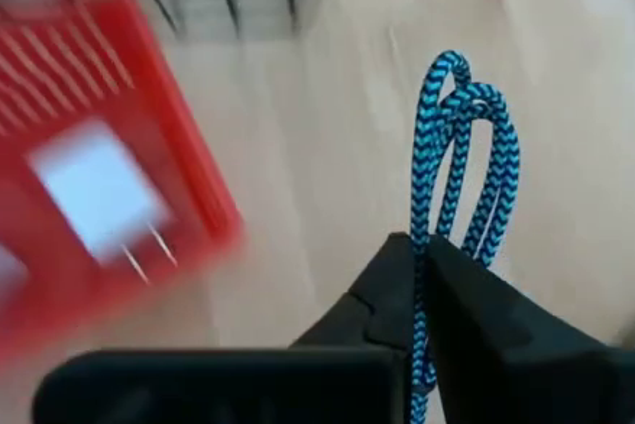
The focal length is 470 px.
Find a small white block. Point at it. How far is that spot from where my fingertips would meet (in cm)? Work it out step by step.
Where the fingertips would meet: pixel (412, 252), depth ≈ 10.9 cm
Small white block: pixel (93, 177), depth ≈ 19.2 cm
Forward = object depth − fingertip depth = 19.2 − 10.9 = 8.3 cm
Right of the fingertips ≈ -12.4 cm
Down from the fingertips ≈ -1.7 cm
Total distance = √(forward² + right² + down²) = √(8.3² + (-12.4)² + (-1.7)²) = 15.0 cm
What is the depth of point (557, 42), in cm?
25.0
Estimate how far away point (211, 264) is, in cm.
19.9
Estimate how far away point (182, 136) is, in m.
0.200
